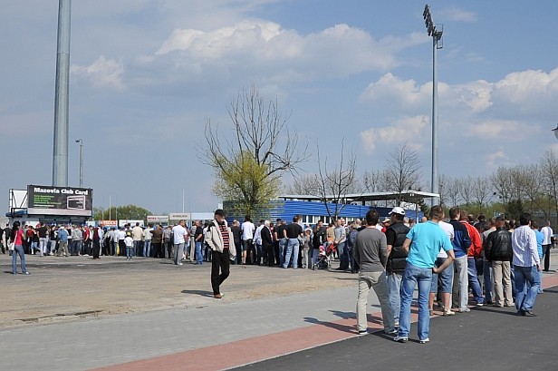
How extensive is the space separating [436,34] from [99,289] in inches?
1100

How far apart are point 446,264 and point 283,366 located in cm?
341

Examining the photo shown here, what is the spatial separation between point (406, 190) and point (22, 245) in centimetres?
4232

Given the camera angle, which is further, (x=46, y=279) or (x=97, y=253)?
(x=97, y=253)

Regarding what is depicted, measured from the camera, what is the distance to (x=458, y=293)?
14.0 metres

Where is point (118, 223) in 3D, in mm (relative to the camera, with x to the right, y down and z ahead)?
(-11939, 2825, 54125)

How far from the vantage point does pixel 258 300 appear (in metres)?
15.9

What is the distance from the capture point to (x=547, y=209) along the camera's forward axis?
214ft

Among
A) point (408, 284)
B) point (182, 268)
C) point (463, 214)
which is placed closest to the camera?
point (408, 284)

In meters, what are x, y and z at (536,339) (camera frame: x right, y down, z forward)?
(3.78, 2.26, 10.70)

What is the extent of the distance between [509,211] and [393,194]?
434 inches

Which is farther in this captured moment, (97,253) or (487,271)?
(97,253)

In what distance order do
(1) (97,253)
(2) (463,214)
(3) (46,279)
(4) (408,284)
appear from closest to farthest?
(4) (408,284) → (2) (463,214) → (3) (46,279) → (1) (97,253)

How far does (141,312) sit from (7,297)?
4017 millimetres

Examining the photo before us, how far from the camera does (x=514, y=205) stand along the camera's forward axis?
6338cm

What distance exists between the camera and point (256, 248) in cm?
2823

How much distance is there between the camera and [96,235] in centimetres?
3541

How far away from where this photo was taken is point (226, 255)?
15781mm

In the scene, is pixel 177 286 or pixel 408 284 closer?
pixel 408 284

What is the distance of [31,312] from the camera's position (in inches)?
529

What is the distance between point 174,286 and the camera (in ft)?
61.8

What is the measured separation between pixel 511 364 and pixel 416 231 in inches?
102

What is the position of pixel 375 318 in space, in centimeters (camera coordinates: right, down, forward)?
(172, 237, 1296)
